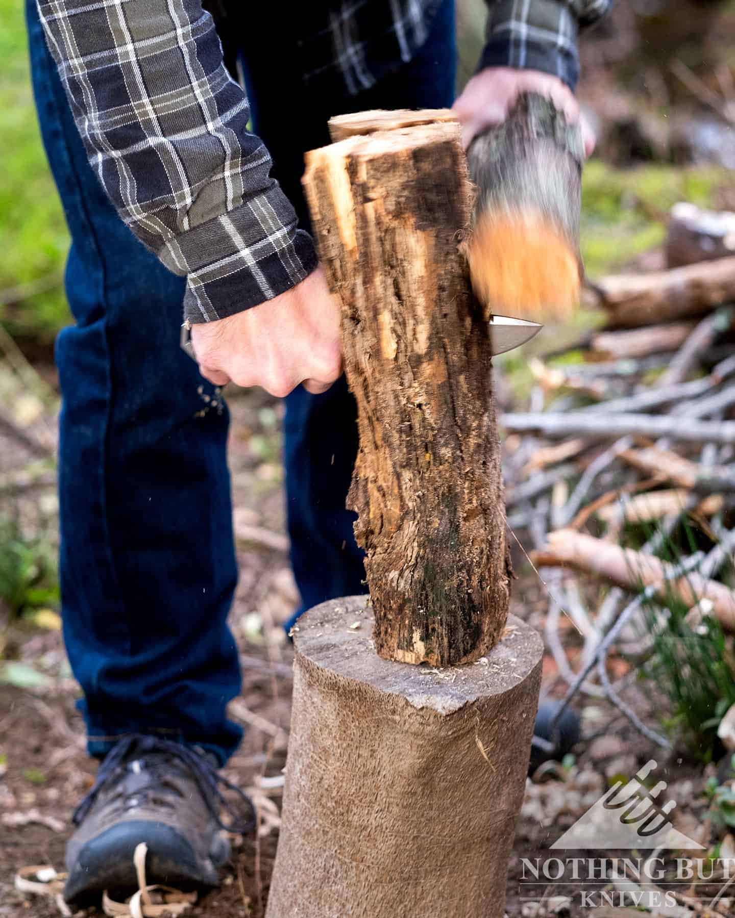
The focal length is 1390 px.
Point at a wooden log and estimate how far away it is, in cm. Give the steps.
Location: (413, 388)
Edges: (386, 131), (450, 664)
Apparent size = √((450 − 386)² + (664 − 131)²) = 537 px
Real size ≈ 35.3 cm
Distance = focal length × real size / apparent size = 1390 × 35.3 / 537 = 91.4 cm
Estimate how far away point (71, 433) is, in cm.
114.3
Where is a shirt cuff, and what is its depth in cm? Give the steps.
Location: (242, 258)
Edges: (187, 285), (302, 230)
Apparent size = √((302 − 187)² + (285 − 230)²) = 127 px
Real size ≈ 8.4 cm
Distance = focal length × real size / apparent size = 1390 × 8.4 / 127 = 91.9 cm
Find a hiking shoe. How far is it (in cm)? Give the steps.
Location: (151, 816)
Edges: (64, 891), (221, 775)
Apparent size = √((221 − 64)² + (891 − 775)²) = 195 px
Real size ≈ 16.2 cm
Distance = focal length × real size / apparent size = 1390 × 16.2 / 195 = 115.5 cm
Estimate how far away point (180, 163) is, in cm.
89.3
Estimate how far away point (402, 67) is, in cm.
119.0
